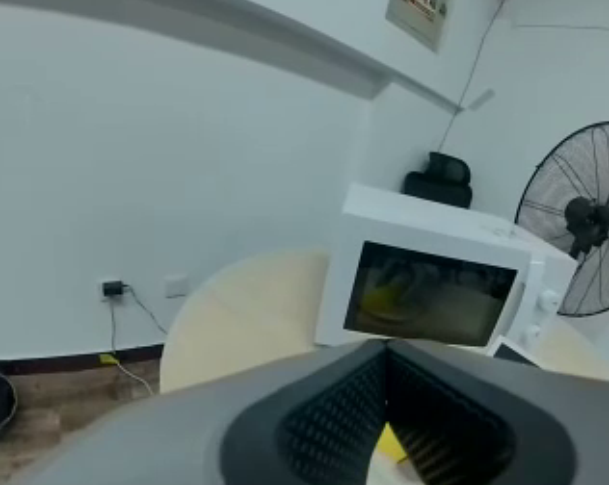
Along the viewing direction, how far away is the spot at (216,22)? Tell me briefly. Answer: Looks like 87.6 cm.
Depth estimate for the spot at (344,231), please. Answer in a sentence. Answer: The depth is 42.7 cm.
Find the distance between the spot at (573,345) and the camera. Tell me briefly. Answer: Depth: 53.7 cm.
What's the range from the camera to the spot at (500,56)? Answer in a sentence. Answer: I'd say 131.6 cm.
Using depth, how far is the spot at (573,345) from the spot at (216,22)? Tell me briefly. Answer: Roughly 151.1 cm in a straight line.
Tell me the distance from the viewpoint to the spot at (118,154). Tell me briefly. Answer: Estimated at 92.7 cm.
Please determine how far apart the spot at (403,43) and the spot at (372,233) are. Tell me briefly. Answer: Best guess: 119.6 cm.
